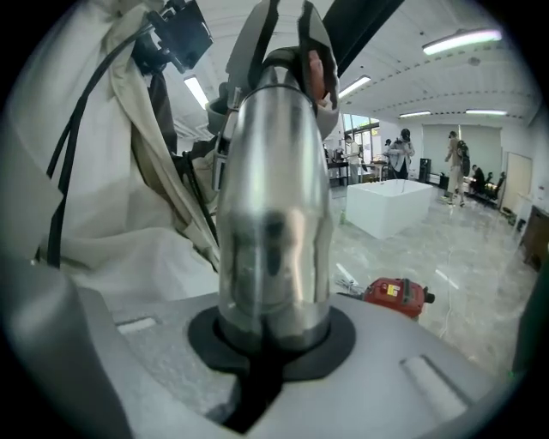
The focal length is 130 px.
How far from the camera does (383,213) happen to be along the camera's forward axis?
4.085 ft

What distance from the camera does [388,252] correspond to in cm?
114.9

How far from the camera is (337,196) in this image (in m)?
3.201

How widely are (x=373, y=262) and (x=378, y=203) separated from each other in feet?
2.305

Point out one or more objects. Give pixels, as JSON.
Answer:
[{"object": "shiny silver wand", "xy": [272, 215]}, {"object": "red catch", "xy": [316, 73]}, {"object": "white bench", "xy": [396, 204]}]

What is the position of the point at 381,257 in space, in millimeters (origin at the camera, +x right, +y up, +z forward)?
(1126, -418, 1117)

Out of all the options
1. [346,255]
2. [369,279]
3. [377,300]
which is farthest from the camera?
[346,255]

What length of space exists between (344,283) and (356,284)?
10.3cm

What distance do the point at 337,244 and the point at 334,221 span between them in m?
0.635

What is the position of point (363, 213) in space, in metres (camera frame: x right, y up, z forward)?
(1.215, 0.075, 1.586)

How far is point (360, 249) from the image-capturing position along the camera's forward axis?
1302 mm

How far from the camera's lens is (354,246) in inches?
54.52

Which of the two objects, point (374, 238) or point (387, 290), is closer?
point (387, 290)

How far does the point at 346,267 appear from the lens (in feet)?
3.738

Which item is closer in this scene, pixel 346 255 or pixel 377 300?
pixel 377 300

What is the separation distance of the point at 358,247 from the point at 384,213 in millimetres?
506

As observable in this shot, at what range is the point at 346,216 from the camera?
76.79 inches

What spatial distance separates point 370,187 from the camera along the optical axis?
169.1 cm
